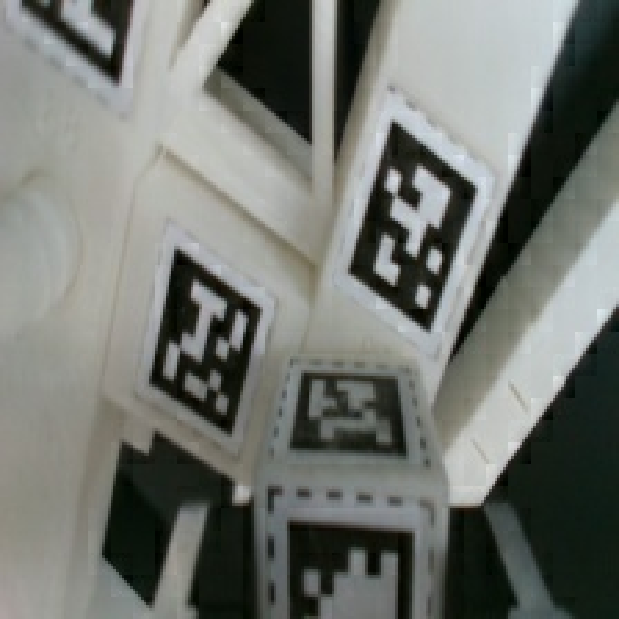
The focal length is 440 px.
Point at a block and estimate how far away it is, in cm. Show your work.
Location: (352, 496)
Endpoints: (258, 487), (446, 487)
Size in the image = 446 − 258 = 188 px
True size ≈ 2.8 cm
Distance from the camera = focal length × true size / size in the image = 440 × 2.8 / 188 = 6.6 cm
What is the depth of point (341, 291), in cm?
9.5
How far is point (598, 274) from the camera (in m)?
0.163
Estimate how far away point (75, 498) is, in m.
0.107
